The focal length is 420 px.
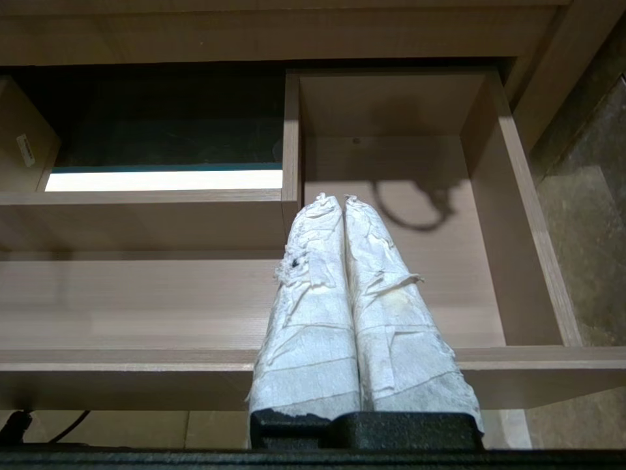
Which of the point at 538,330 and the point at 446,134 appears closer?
the point at 538,330

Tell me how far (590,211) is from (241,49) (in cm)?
46.2

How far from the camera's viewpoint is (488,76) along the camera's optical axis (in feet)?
1.75

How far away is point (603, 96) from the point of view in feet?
1.60

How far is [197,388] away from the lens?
0.35m

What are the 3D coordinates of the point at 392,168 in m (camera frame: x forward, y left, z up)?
(0.610, -0.116, 0.097)

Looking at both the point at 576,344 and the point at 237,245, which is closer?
the point at 576,344

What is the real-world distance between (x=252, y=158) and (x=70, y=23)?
0.29 meters

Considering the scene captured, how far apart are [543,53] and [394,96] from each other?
17.7 cm

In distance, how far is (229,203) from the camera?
452 millimetres

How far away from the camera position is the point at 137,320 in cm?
50.4

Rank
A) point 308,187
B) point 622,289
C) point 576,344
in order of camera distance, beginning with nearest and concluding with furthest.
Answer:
point 576,344 → point 622,289 → point 308,187

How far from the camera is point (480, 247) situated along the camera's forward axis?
1.790 ft

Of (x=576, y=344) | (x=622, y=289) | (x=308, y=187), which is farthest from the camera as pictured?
(x=308, y=187)

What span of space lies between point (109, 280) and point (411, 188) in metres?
0.42

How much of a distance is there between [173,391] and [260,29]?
37.5cm

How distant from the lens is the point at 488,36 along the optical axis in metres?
0.47

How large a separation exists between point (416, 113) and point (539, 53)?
0.539ft

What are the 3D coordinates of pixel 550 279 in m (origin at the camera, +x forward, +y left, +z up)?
(0.408, -0.230, -0.043)

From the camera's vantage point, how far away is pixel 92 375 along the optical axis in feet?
1.02

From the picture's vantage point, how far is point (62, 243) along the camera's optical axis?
529 millimetres

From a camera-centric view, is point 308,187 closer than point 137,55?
No

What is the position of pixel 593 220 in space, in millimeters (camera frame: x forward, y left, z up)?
(515, -343, 18)
